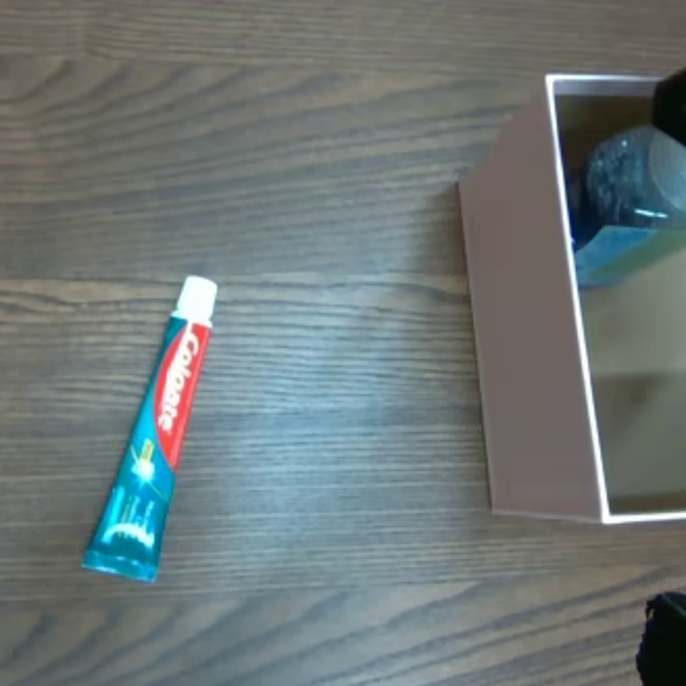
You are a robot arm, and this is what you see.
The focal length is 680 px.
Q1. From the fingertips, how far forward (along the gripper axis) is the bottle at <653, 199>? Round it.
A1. 0.21 m.

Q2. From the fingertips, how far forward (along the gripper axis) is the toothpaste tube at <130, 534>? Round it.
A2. 0.18 m.

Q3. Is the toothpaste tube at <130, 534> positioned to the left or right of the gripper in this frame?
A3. Left.

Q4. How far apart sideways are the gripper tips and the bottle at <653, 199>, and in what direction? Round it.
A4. Right 0.14 m.

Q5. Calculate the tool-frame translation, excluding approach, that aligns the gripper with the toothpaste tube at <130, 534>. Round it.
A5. Left 0.09 m, down 0.13 m.

